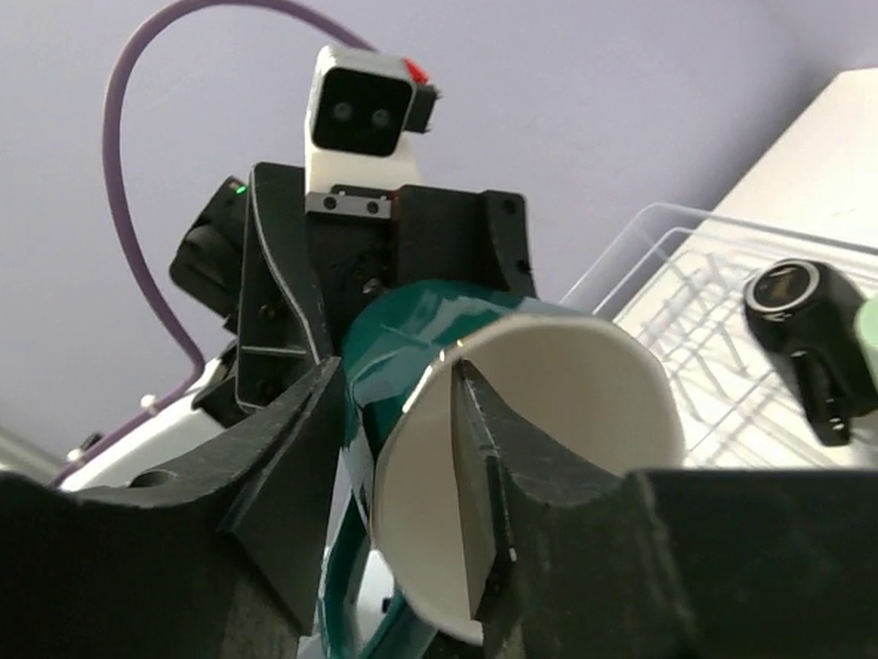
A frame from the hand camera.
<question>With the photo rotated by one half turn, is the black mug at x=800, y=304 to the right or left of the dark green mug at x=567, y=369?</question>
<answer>Left</answer>
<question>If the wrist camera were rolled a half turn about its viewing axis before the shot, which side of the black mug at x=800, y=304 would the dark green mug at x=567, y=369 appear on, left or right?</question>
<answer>Right</answer>
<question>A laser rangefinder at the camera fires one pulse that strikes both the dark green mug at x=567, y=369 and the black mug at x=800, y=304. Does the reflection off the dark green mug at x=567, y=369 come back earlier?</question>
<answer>Yes</answer>
